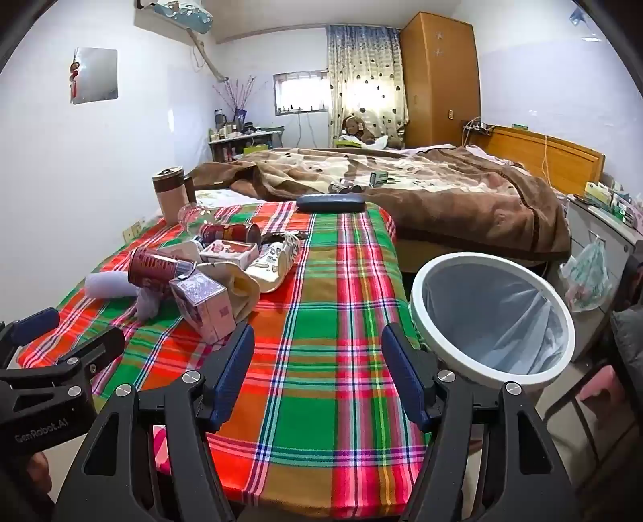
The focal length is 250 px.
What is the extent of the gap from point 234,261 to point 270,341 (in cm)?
12.1

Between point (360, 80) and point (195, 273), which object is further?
point (360, 80)

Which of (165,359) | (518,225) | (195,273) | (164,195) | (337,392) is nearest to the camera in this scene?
(337,392)

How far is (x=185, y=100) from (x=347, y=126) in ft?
5.52

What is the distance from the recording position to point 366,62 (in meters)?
1.98

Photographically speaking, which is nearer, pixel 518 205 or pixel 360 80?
pixel 518 205

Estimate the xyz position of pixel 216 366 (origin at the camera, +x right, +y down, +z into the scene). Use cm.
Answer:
(-3.5, 3.6, 7.9)

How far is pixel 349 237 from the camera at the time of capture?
15.43 inches

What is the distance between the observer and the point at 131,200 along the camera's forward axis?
123.5cm

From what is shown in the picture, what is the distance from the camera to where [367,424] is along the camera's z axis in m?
0.15

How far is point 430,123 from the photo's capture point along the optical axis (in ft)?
5.64

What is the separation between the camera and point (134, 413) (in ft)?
0.17

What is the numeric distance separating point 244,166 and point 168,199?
653 mm

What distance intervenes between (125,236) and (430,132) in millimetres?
2468

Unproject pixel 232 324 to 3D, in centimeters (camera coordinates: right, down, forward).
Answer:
(-8.2, 5.7, 23.1)

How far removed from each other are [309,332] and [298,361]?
1.38 inches

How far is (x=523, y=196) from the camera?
0.74 metres

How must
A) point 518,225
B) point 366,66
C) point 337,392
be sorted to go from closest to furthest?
point 337,392
point 518,225
point 366,66

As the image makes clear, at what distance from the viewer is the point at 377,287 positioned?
280 millimetres

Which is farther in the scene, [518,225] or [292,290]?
[518,225]

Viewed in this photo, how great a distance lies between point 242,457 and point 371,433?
0.09m

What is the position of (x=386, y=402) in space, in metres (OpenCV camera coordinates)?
(0.054, 0.102, 0.162)

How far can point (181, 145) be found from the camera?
5.692ft
